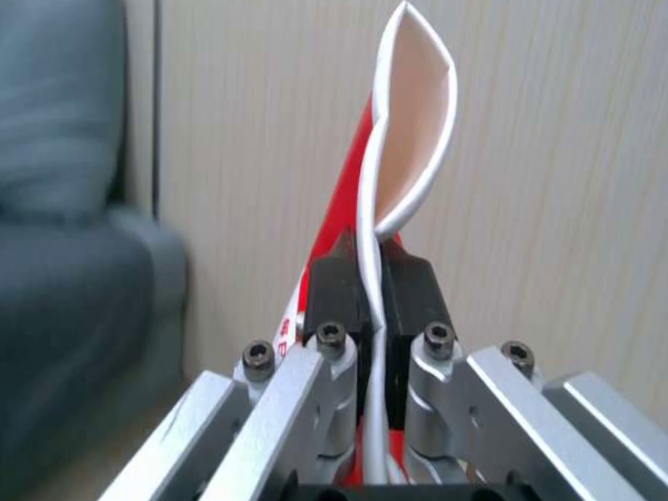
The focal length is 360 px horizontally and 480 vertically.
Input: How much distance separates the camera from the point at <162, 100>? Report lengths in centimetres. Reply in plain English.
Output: The estimated depth of the point at <162, 100> from the camera is 70.4 cm.
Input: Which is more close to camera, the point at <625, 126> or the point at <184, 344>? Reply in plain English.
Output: In this photo, of the point at <625, 126> and the point at <184, 344>, the one closer to the camera is the point at <625, 126>.
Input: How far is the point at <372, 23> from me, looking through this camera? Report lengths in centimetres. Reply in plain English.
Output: The point at <372, 23> lies at roughly 47.8 cm from the camera.
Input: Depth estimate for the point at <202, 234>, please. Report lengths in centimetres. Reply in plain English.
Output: The point at <202, 234> lies at roughly 73.9 cm from the camera.
